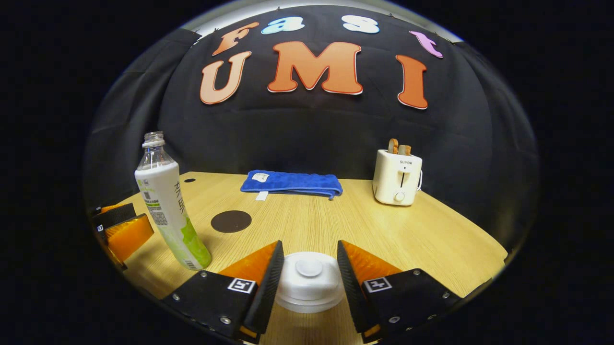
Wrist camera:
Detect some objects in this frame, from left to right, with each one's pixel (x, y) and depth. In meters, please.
1. orange letter: [209, 95]; 0.529 m
2. blue towel: [328, 185]; 0.542 m
3. bread slice: [393, 145]; 0.491 m
4. white toaster: [396, 178]; 0.411 m

